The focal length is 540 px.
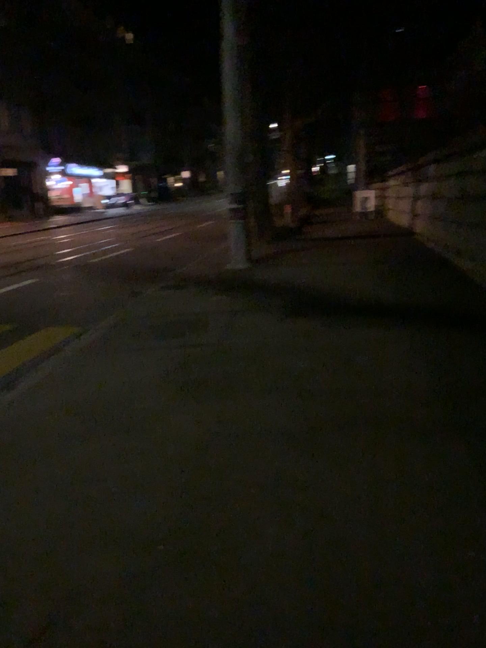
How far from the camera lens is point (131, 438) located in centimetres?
375

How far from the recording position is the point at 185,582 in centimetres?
226

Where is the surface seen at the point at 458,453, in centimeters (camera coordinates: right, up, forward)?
(128, -80, 318)

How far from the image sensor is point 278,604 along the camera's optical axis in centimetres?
209

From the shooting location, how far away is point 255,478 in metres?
3.06

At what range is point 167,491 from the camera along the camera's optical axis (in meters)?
3.01

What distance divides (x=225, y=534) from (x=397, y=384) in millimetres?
2241

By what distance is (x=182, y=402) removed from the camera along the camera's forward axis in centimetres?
431

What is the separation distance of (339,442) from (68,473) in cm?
169

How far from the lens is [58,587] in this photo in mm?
2273

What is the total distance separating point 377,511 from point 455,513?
370mm

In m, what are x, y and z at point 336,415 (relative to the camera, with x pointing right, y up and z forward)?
(0.67, -0.70, 3.82)

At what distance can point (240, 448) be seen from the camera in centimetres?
345

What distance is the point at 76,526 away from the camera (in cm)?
274

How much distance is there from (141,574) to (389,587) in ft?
3.40

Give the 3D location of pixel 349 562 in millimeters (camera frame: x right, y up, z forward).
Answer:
(460, -1050, 2307)
